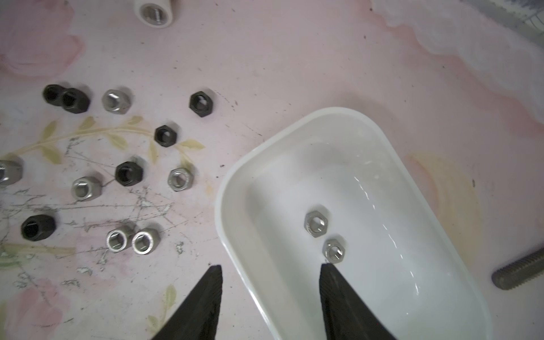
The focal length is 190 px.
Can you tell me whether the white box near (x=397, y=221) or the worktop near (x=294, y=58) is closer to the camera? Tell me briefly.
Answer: Should be the white box.
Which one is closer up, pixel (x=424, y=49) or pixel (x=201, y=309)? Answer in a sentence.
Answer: I'd say pixel (x=201, y=309).
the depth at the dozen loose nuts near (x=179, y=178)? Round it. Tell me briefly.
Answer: Somewhere near 23 cm.
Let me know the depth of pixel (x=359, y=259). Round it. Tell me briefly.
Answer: Depth: 22 cm.
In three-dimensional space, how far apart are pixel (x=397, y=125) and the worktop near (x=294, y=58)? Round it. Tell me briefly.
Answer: Around 15 cm, point to point.
